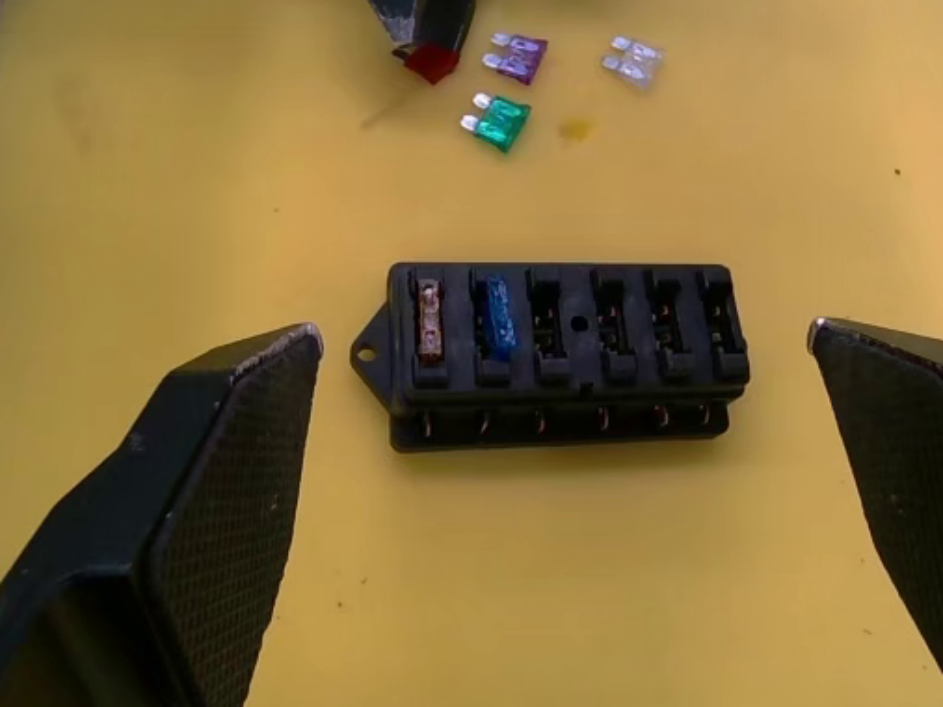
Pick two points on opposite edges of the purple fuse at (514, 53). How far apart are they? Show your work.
True span ≈ 1.7 cm
Edge pixels: (493, 44), (537, 63)
Span in pixels = √((537 - 493)² + (63 - 44)²) = 48 px
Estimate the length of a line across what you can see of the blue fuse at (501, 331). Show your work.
True span ≈ 2.1 cm
Edge pixels: (501, 278), (501, 360)
Span in pixels = 360 - 278 = 82 px
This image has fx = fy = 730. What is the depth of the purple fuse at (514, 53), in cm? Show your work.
Depth = focal length × true span / span in pixels = 730 × 1.7 / 48 = 25.9 cm
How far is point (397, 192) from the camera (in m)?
0.22
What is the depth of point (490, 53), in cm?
24.8
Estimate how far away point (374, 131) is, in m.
0.23
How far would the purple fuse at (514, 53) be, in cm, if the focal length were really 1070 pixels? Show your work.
Depth = focal length × true span / span in pixels = 1070 × 1.7 / 48 = 37.9 cm
